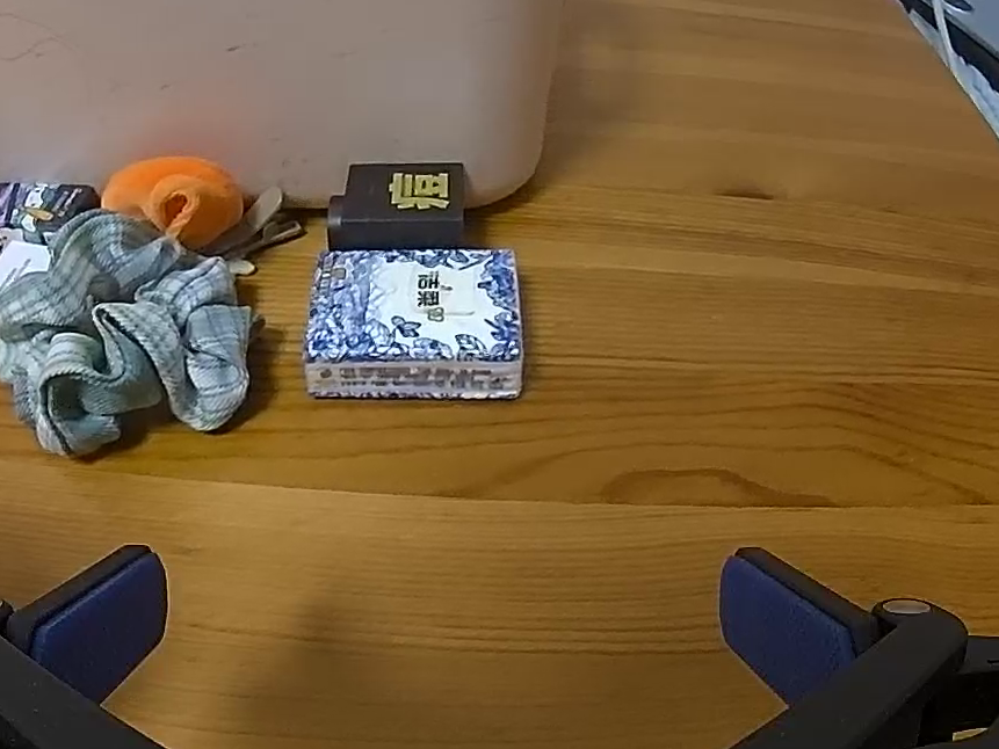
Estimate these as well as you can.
between the blue-white box at (432, 322) and the orange plush toy, the smaller one irl is the orange plush toy.
The blue-white box at (432, 322), when compared with the orange plush toy in the photo, sits on the right.
The orange plush toy is the target; the vertical direction the blue-white box at (432, 322) needs to travel in the image is up.
